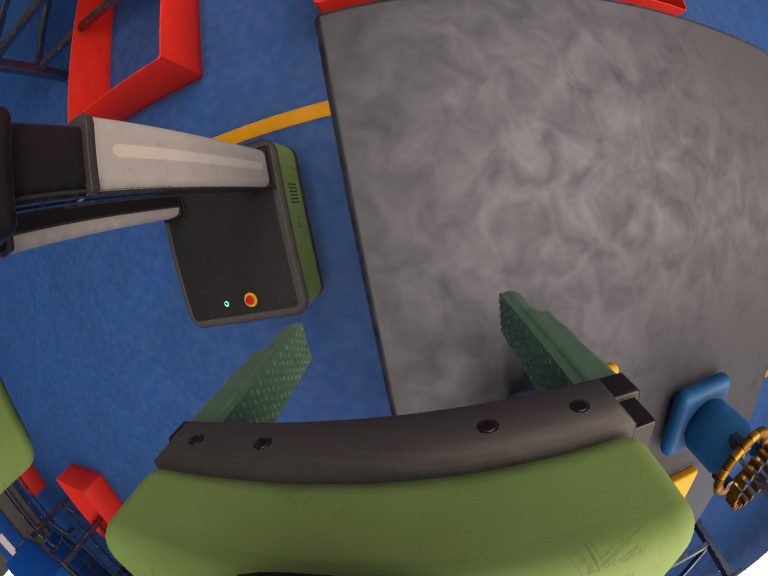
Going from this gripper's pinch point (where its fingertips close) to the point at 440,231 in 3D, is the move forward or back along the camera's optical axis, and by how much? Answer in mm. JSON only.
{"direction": "forward", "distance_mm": 226}

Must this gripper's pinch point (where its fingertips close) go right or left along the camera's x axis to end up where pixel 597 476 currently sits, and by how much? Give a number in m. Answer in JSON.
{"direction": "right", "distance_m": 0.025}

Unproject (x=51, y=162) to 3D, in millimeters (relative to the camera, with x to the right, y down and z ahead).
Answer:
(-402, -152, 240)

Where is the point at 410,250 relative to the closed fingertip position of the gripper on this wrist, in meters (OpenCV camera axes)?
(0.024, -0.070, 0.235)

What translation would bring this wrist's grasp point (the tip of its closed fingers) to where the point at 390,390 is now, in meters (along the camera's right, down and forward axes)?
(0.000, 0.129, 0.294)

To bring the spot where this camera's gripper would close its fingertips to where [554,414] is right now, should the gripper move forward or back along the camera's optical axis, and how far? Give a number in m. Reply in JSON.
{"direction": "back", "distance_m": 0.124}

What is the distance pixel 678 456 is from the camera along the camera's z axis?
491 mm

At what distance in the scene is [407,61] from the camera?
1.158 ft

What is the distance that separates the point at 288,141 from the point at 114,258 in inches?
44.35

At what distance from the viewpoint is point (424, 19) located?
33.3 centimetres

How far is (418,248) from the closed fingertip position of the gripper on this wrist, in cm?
24.7

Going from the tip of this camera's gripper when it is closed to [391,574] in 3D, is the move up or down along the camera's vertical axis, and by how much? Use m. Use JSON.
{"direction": "down", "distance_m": 0.016}

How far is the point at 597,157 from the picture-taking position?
363mm

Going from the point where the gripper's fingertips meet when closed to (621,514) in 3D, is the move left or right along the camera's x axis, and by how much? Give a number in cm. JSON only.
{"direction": "right", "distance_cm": 2.5}

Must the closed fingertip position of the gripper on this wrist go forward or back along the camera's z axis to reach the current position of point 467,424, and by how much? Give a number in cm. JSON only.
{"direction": "back", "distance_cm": 12.0}

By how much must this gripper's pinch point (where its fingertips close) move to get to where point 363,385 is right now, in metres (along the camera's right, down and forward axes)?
(-0.098, 0.396, 1.210)

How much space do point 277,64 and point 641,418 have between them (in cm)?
142.6

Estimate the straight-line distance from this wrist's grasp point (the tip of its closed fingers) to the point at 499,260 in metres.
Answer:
0.28

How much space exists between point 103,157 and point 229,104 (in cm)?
99.5

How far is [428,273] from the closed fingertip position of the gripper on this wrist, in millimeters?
250
